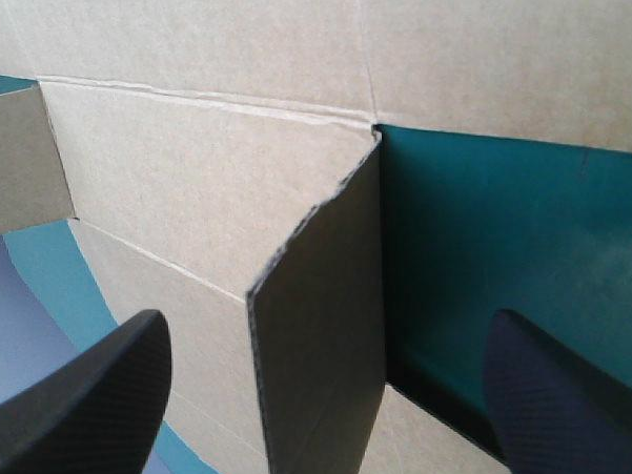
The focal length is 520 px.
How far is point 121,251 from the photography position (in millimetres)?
401

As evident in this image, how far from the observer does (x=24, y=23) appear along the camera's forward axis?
335mm

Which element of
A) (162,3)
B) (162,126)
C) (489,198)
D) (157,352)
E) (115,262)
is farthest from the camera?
(115,262)

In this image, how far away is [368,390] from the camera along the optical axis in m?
0.191

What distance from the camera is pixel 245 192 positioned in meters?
0.237

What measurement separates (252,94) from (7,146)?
0.841 ft

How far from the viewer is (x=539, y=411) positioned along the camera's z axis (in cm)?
9.6

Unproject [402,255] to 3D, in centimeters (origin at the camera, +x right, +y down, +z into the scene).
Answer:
(3.0, 0.7, 18.3)

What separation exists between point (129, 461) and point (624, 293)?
0.120m

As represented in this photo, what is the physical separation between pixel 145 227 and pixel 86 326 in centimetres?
37.1

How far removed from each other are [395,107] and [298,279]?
6.7 centimetres

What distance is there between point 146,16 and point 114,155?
12.2cm

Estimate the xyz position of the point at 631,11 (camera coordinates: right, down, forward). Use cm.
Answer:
(6.2, -4.5, 10.1)

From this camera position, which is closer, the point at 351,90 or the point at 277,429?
the point at 277,429

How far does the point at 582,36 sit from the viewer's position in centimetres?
11.0

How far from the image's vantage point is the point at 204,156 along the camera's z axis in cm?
24.8

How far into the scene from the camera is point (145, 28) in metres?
0.234

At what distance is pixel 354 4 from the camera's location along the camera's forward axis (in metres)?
0.146

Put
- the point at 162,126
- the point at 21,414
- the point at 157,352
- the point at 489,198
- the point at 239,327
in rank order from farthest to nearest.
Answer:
the point at 239,327 → the point at 162,126 → the point at 489,198 → the point at 157,352 → the point at 21,414

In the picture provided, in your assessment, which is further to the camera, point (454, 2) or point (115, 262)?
point (115, 262)

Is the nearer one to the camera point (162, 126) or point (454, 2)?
point (454, 2)

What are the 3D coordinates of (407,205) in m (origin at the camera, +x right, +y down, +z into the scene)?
(0.030, -0.010, 0.170)

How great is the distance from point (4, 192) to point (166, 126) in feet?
0.646
